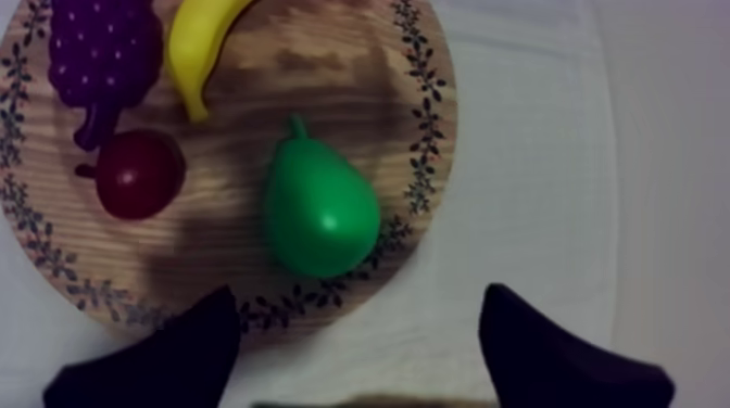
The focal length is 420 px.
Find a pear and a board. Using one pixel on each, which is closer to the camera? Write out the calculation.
Pear: at (318, 212), depth ≈ 19.8 cm
Board: at (429, 130), depth ≈ 26.9 cm
Comparison: 19.8 < 26.9
Answer: pear
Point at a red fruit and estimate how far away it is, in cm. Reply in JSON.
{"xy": [136, 174], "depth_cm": 17.6}
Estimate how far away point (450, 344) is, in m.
0.301
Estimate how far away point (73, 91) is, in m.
0.163
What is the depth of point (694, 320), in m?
0.303
